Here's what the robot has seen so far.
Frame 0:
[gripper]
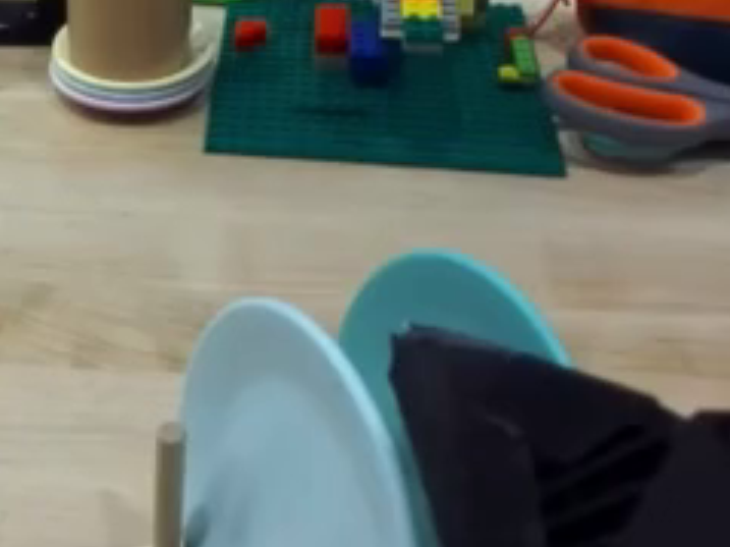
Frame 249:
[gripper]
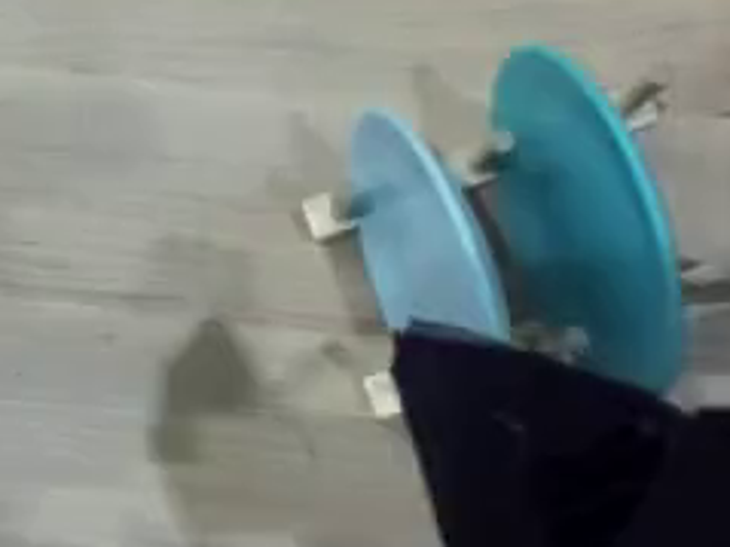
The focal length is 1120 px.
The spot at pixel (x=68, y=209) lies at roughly 42.5 cm from the camera.
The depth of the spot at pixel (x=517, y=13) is 43.4 cm.
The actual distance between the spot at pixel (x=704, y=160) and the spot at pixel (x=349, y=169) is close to 12.9 cm.
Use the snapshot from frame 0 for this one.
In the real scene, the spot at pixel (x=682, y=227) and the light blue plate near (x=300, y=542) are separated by 28.8 cm, point to point.
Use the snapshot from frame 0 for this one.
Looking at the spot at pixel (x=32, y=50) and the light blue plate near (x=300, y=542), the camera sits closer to the light blue plate near (x=300, y=542).
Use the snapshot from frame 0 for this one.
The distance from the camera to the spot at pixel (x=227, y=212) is 47.3 cm.
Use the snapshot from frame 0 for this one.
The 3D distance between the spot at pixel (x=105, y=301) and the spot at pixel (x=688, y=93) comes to 28.1 cm.
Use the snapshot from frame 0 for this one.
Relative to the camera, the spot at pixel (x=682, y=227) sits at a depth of 50.2 cm.
